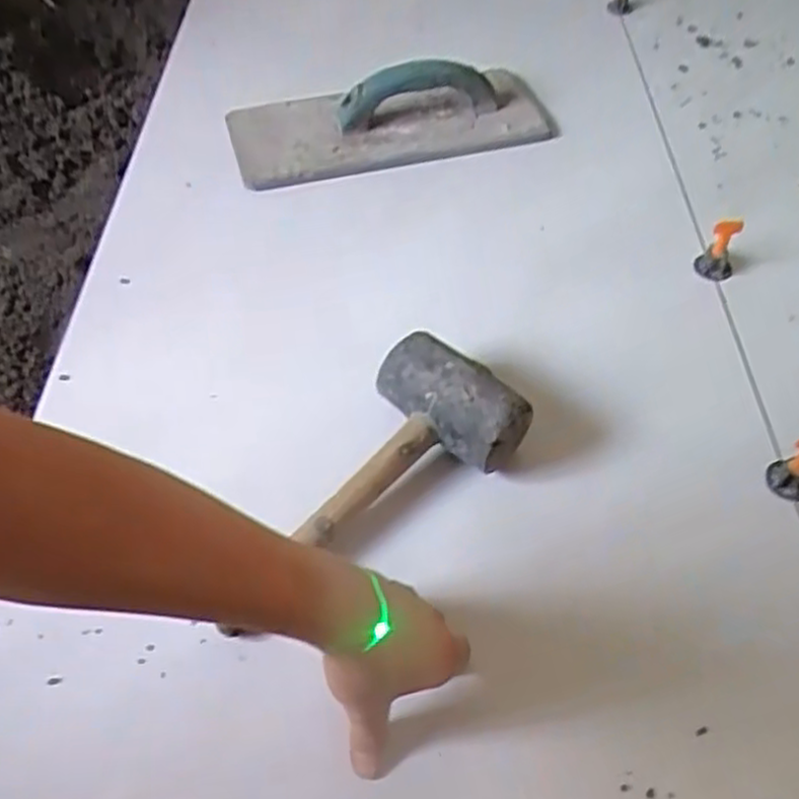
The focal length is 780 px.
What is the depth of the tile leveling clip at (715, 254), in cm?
71.0
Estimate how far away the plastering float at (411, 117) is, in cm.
80.5
